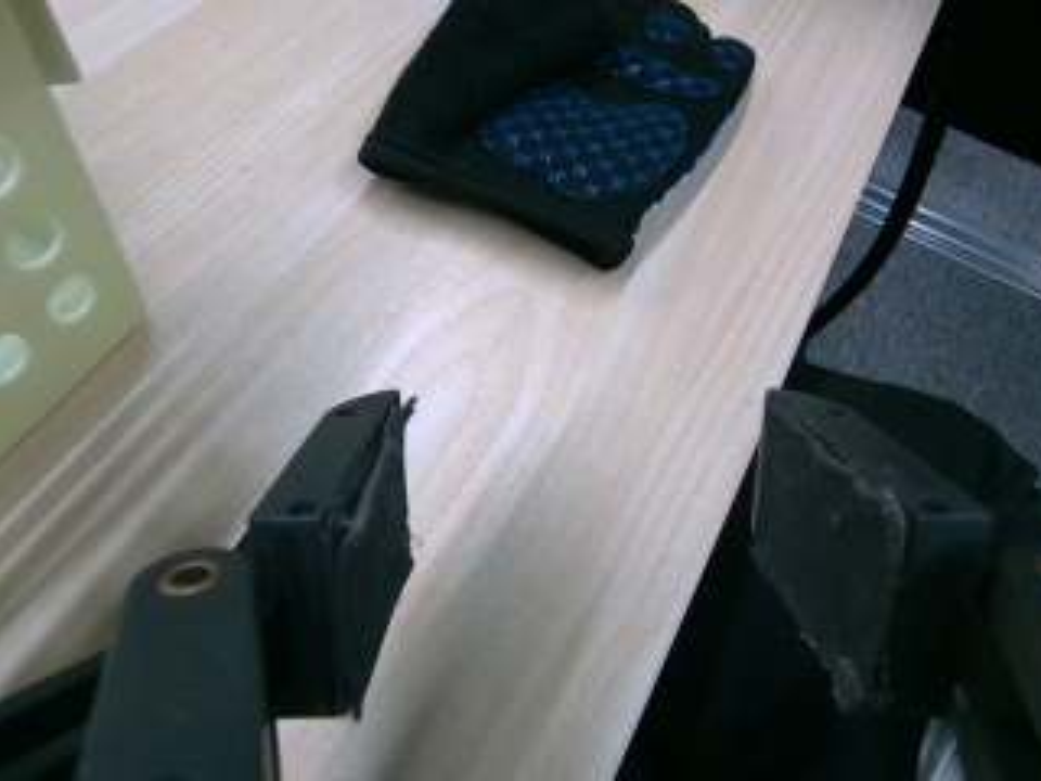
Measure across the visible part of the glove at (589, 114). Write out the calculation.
Actual span ~ 7.8 cm
Opposite edges: (423, 43), (695, 159)
Span in pixels = sqrt((695 - 423)**2 + (159 - 43)**2) = 296 px
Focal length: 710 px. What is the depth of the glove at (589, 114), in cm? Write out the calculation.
Depth = focal length * actual span / span in pixels = 710 * 7.8 / 296 = 18.7 cm
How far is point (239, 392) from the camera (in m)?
0.144
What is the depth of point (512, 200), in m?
0.169
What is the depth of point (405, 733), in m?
0.117
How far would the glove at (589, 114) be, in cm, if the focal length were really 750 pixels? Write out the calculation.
Depth = focal length * actual span / span in pixels = 750 * 7.8 / 296 = 19.8 cm
